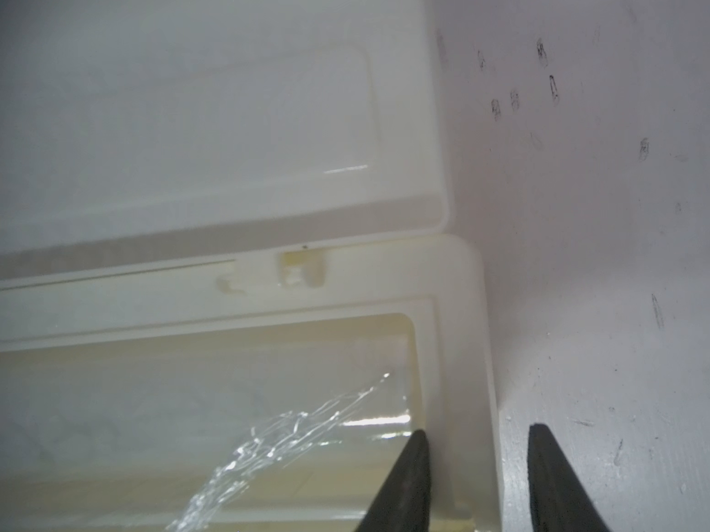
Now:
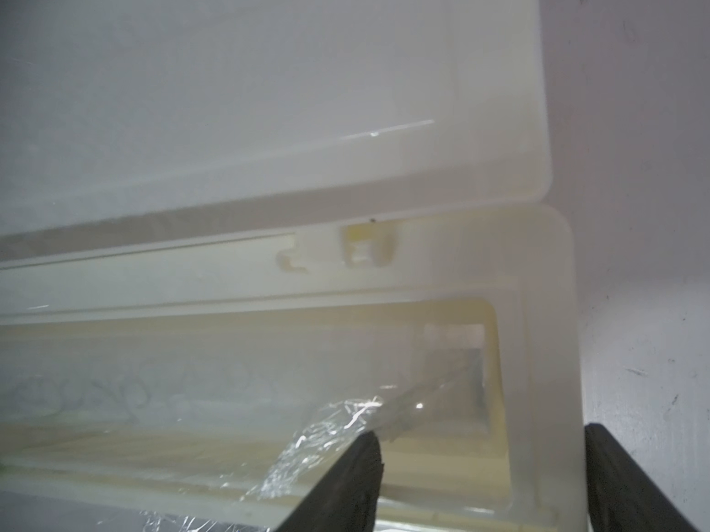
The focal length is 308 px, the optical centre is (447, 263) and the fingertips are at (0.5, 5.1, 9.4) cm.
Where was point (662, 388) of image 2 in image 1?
[608, 435]
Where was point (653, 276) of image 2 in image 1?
[579, 334]
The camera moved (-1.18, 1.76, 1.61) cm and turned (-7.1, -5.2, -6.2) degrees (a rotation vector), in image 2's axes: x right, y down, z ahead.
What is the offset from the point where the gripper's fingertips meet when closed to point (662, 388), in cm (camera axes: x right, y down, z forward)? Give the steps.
Same point in image 1: (608, 435)
Lens distortion: small
Corrected for the turn = (608, 435) rotated by (7.1, 5.2, 6.2) degrees = (616, 412)
Shift in x = 616 - 662 = -46 px
Pixels from centre = 616 - 447 = 169 px
Depth = (focal length * move right - pixels from centre * move ahead) / shift = (308 * (-1.18) - 169 * 1.61) / (-46) = (-363.44 - 272.09) / (-46) = -635.53 / (-46) = 13.8 cm
Right of the camera ~ 9.6 cm
Down from the camera ~ 5.2 cm
Offset = (right, down, depth) - fingertips = (9.6, 5.2, 13.8) - (0.5, 5.1, 9.4) = (9.1, 0.1, 4.4) cm
Between the fingers? no
